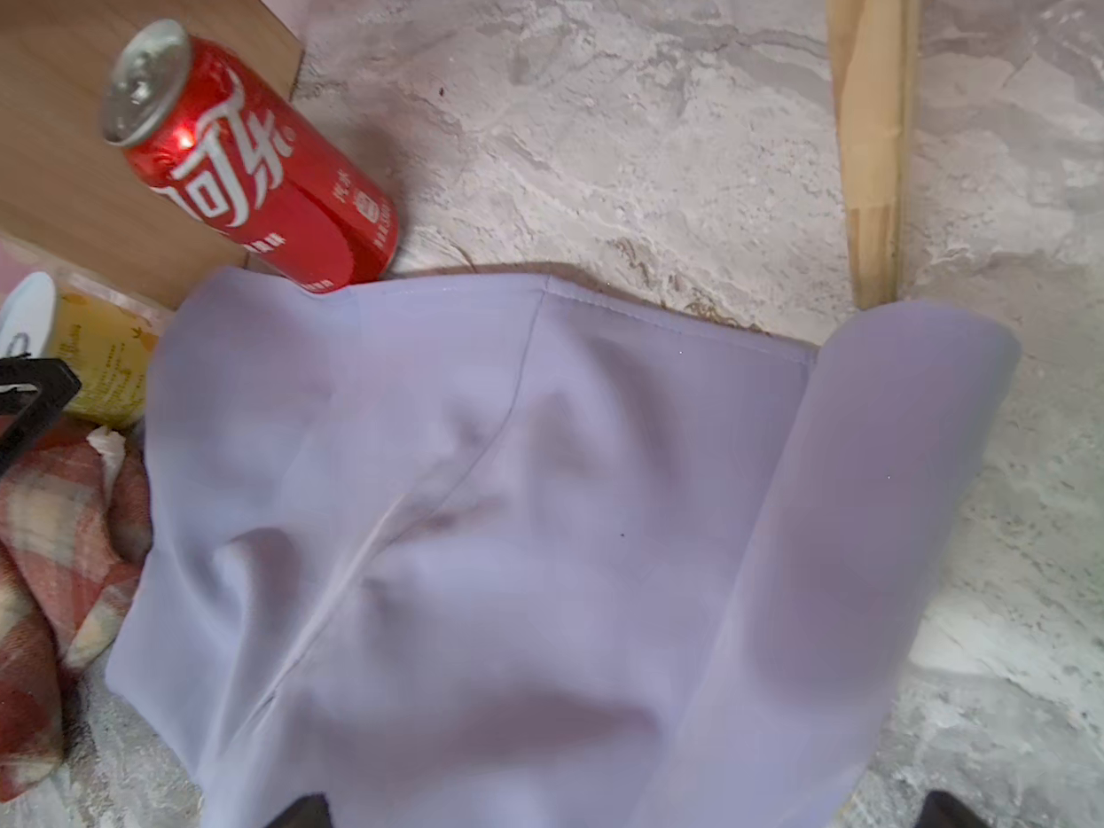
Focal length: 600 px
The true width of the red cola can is 6.2 centimetres.
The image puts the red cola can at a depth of 24.0 centimetres.
